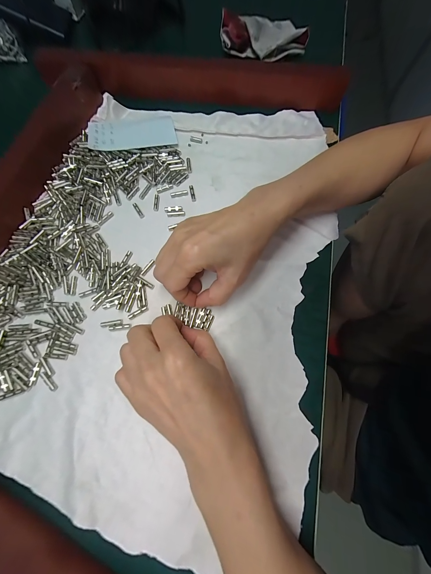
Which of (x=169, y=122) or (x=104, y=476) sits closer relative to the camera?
(x=104, y=476)

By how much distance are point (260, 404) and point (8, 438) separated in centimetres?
21.7

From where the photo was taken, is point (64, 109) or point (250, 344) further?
point (64, 109)

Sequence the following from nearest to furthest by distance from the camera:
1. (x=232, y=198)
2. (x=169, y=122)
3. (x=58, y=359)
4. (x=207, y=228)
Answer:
(x=207, y=228)
(x=58, y=359)
(x=232, y=198)
(x=169, y=122)

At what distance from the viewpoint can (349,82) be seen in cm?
28.0

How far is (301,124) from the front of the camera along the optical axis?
0.298 metres

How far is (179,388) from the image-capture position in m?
0.148

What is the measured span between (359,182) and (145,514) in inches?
13.25

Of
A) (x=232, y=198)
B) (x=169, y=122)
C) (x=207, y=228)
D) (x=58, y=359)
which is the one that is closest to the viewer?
(x=207, y=228)

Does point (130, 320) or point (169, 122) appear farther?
point (169, 122)

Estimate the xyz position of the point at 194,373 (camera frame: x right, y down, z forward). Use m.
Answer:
(-0.014, 0.058, 0.151)

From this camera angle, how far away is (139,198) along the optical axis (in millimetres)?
265

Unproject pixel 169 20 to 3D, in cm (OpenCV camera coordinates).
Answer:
(-7.5, -43.7, 37.0)

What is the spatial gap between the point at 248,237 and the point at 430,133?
8.21 inches

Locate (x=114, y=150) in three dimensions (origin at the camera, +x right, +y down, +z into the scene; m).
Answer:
(-0.122, -0.165, 0.273)

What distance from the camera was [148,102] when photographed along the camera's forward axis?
1.017 feet

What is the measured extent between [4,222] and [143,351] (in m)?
0.223

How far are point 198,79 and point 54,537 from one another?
1.598 feet

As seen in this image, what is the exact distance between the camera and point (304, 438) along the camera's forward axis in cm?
19.0

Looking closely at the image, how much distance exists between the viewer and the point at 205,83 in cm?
30.0

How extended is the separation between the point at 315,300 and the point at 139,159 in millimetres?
261

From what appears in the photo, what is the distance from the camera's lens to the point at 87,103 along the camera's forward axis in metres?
0.288

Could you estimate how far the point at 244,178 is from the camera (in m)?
0.275
